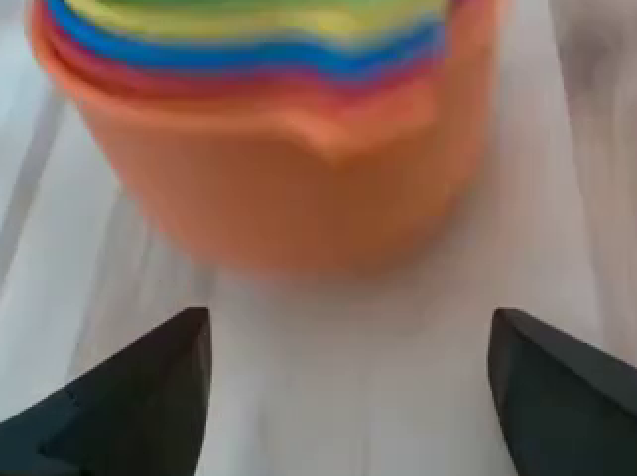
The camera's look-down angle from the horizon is 48°.
